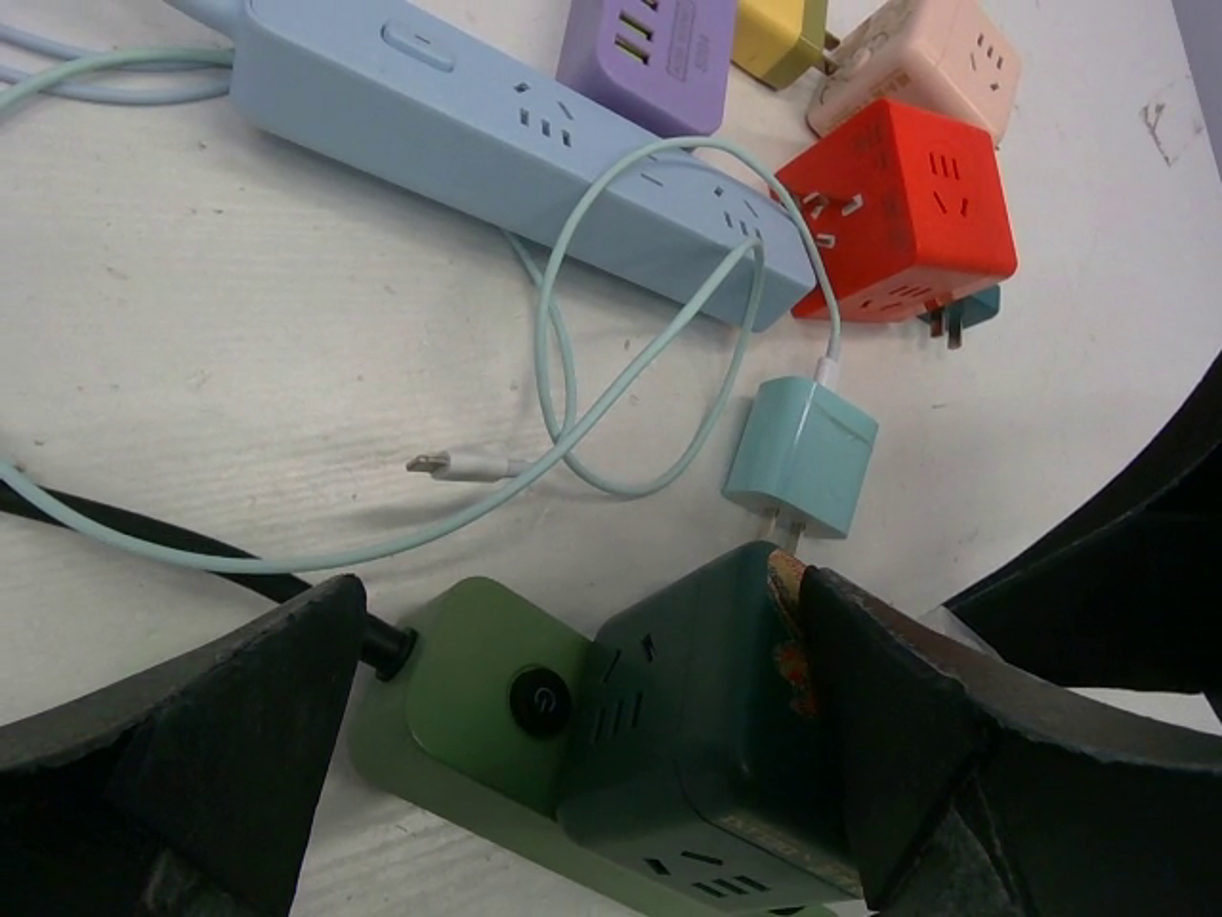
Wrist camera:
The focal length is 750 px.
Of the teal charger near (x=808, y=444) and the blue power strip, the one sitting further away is the teal charger.
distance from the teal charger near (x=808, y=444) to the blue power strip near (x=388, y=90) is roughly 15.5 centimeters
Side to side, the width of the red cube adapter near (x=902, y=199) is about 7.1 centimeters.
